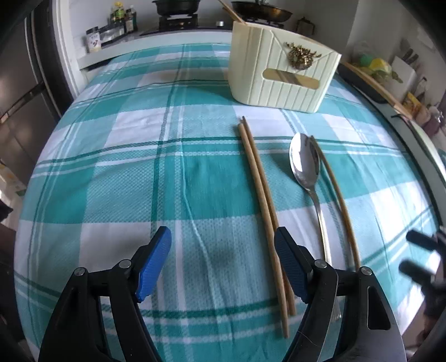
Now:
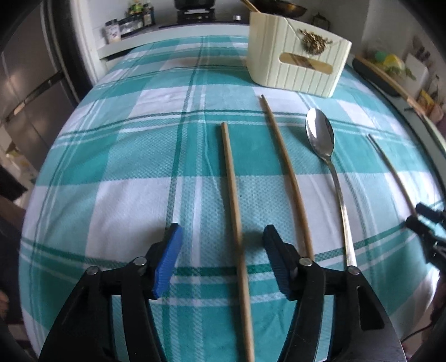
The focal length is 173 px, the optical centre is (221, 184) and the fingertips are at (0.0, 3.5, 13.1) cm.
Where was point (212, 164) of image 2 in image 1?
[190, 206]
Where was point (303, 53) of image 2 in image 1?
[288, 68]
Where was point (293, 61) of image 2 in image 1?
[277, 77]
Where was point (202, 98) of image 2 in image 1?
[180, 122]
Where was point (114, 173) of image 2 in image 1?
[94, 214]
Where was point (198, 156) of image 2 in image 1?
[177, 198]
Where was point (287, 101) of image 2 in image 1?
[270, 122]
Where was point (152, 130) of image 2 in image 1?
[129, 165]
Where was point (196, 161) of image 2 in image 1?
[175, 202]
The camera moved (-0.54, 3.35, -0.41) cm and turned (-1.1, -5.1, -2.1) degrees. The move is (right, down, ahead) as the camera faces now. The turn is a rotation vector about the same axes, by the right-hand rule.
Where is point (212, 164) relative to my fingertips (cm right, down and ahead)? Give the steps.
In image 1: (190, 206)
Lens distortion: small
Without the rotation = (190, 206) rotated by (1.1, 5.1, 2.1) degrees = (205, 202)
Shift in y = 202 - 164 = 38 px
Pixels from centre = 202 - 184 = 18 px
Depth = (focal length * move down - pixels from centre * move ahead) / shift = (173 * 3.35 - 18 * (-0.41)) / 38 = (579.55 - (-7.38)) / 38 = 586.93 / 38 = 15.4 cm
Right of the camera = (x - centre x) * depth / focal length = (212 - 221) * 15.4 / 173 = -0.8 cm
Down from the camera = (y - centre y) * depth / focal length = (164 - 184) * 15.4 / 173 = -1.8 cm
Offset = (right, down, depth) - fingertips = (-0.8, -1.8, 15.4) - (0.0, 3.5, 13.1) = (-0.8, -5.3, 2.3) cm
Is that point where the fingertips would close? no
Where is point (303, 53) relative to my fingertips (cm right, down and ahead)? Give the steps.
In image 1: (288, 68)
Lens distortion: too large to triangulate
Estimated depth: about 17.7 cm
Right of the camera: about 12.1 cm
Down from the camera: about -19.4 cm
Offset = (right, down, depth) - fingertips = (12.1, -19.4, 17.7) - (0.0, 3.5, 13.1) = (12.1, -22.9, 4.6) cm
Is that point where the fingertips would close? no
